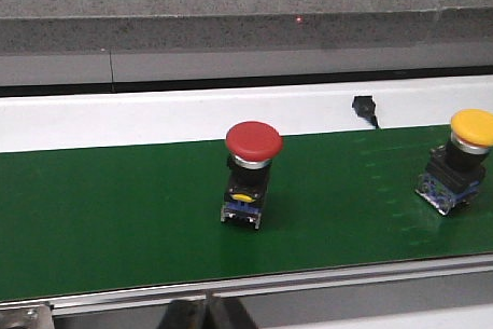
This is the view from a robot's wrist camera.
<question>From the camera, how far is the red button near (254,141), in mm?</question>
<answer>348</answer>
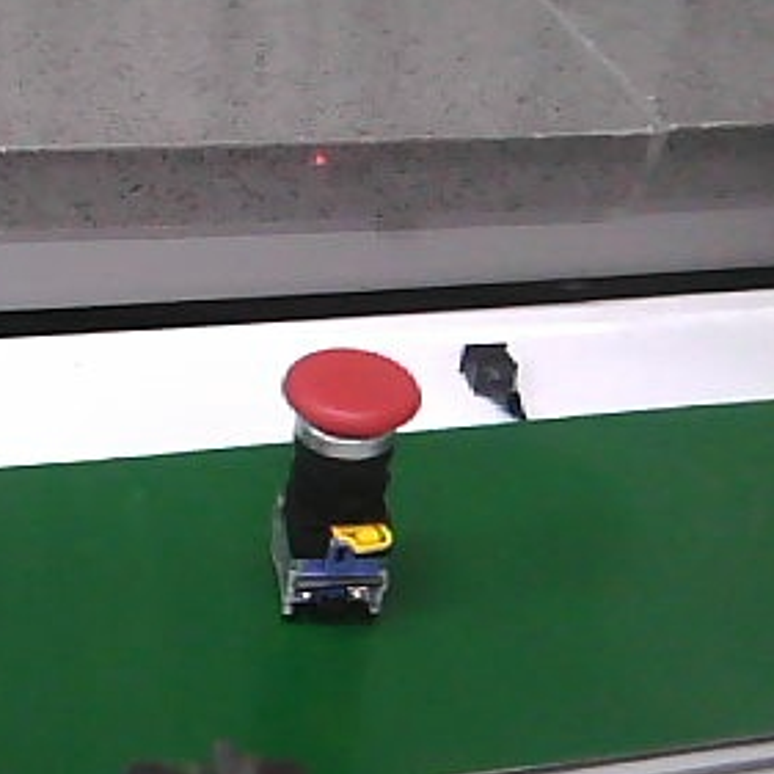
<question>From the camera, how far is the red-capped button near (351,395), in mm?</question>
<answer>366</answer>
